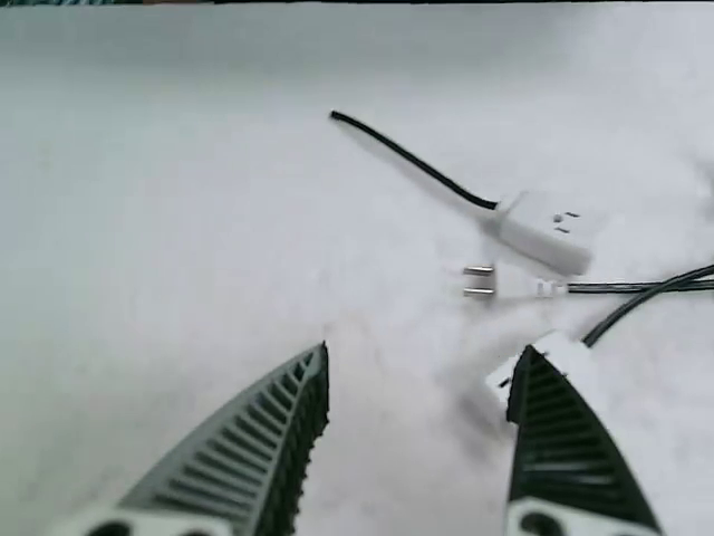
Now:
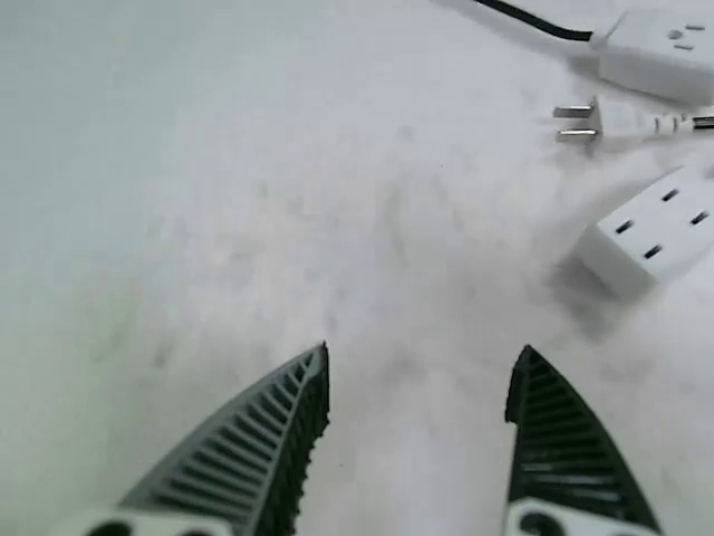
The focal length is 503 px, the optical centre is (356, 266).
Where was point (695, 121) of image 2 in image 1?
[569, 286]
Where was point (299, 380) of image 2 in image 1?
on the gripper
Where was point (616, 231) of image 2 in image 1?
[499, 385]
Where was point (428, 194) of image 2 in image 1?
[355, 329]
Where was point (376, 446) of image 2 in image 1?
out of view
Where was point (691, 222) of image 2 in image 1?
hidden
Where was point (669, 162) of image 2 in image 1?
[548, 321]
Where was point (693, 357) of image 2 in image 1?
hidden
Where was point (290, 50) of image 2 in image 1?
[245, 177]
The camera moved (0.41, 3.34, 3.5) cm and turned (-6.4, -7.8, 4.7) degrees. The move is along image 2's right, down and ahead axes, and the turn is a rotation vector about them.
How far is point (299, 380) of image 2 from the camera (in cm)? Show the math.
In image 1: it moves with the camera, so can't triangulate
Estimated depth ≈ 11.5 cm
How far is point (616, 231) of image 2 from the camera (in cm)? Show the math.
In image 1: (499, 385)
Lens distortion: small
Corrected for the turn = (499, 385) rotated by (6.4, 7.8, -4.7) degrees = (580, 316)
Shift in y = 316 - 231 = 85 px
Pixels from centre = 316 - 266 = 50 px
Depth = (focal length * move down - pixels from centre * move ahead) / shift = (503 * 3.34 - 50 * 3.5) / 85 = (1680.02 - 175) / 85 = 1505.02 / 85 = 17.7 cm
